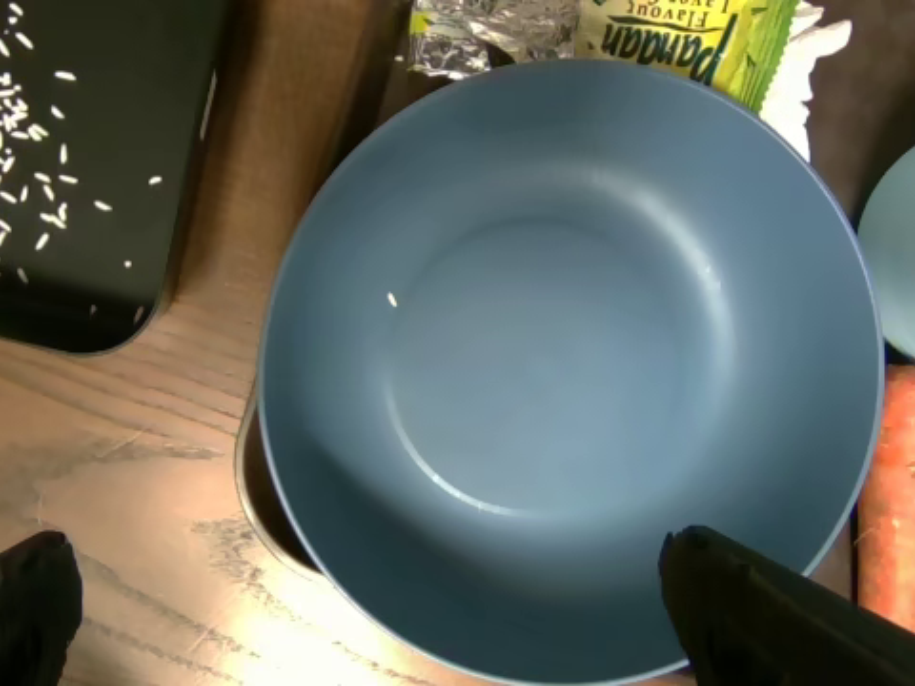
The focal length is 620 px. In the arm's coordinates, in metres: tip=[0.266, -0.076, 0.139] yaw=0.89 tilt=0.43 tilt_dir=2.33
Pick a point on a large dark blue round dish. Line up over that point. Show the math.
Large dark blue round dish: pixel (572, 359)
Spot straight below the gripper: (341, 424)
Offset right in the image ≈ 0.091 m
Offset up in the image ≈ 0.025 m
Image right, in the arm's axes = (cos(yaw), sin(yaw)) = (cos(0.89), sin(0.89)) = (0.629, 0.777)
Image up, in the arm's axes = (-sin(yaw), cos(yaw)) = (-0.777, 0.629)
Move = offset right × image right + offset up × image up = 0.091 × (0.629, 0.777) + 0.025 × (-0.777, 0.629) = (0.038, 0.086) m
Goal = tip + move = (0.266, -0.076) + (0.038, 0.086) = (0.304, 0.010) m
Length of the move = √(0.038² + 0.086²) = 0.094 m
Already lined up (within 0.02 m)? 0.094 ≥ 0.02, so no
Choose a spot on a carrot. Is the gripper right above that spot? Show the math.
Carrot: pixel (902, 504)
Spot straight below the gripper: (341, 424)
Offset right in the image ≈ 0.209 m
Offset up in the image ≈ -0.026 m
Image right, in the arm's axes = (cos(yaw), sin(yaw)) = (cos(0.89), sin(0.89)) = (0.629, 0.777)
Image up, in the arm's axes = (-sin(yaw), cos(yaw)) = (-0.777, 0.629)
Move = offset right × image right + offset up × image up = 0.209 × (0.629, 0.777) + (-0.026) × (-0.777, 0.629) = (0.152, 0.146) m
Goal = tip + move = (0.266, -0.076) + (0.152, 0.146) = (0.418, 0.070) m
Length of the move = √(0.152² + 0.146²) = 0.211 m
Lined up (within 0.02 m)? 0.211 ≥ 0.02, so no
